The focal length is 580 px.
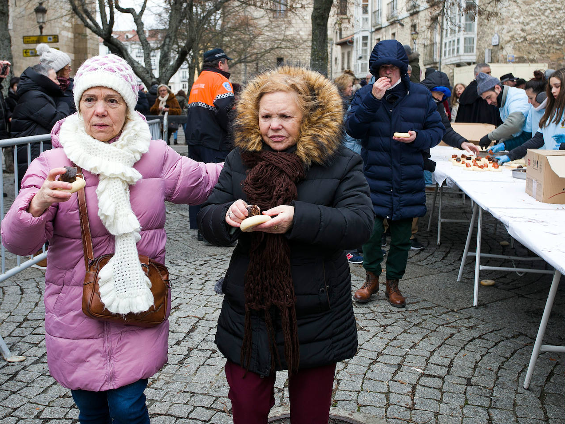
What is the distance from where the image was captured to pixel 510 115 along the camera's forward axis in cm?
706

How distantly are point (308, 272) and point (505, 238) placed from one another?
585 centimetres

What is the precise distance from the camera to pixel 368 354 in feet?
13.0

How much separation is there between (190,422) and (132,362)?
1035 mm

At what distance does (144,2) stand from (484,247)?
16168mm

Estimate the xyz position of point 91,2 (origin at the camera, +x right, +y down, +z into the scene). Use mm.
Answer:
(-6562, -7203, 19715)

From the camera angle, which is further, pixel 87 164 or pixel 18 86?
pixel 18 86

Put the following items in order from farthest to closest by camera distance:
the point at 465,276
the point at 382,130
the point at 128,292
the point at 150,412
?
the point at 465,276
the point at 382,130
the point at 150,412
the point at 128,292

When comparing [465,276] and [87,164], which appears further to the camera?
[465,276]

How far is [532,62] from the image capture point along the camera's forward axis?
76.0 feet

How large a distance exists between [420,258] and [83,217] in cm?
493

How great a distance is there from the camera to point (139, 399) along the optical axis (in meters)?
2.32

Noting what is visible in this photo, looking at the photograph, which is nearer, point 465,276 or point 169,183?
point 169,183

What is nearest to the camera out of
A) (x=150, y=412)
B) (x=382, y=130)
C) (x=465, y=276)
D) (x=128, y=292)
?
(x=128, y=292)

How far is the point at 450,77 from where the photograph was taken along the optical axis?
32435 millimetres

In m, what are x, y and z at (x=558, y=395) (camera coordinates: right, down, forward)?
(1.62, 1.08, 3.41)

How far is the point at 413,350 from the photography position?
4.03 metres

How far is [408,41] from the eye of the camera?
37.0m

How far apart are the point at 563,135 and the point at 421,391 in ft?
11.3

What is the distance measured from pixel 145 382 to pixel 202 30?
21.0 m

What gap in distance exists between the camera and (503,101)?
799 cm

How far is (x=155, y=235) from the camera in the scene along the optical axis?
2.39 metres

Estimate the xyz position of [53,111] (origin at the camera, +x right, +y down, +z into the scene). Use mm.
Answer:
(-2450, -1075, 6141)
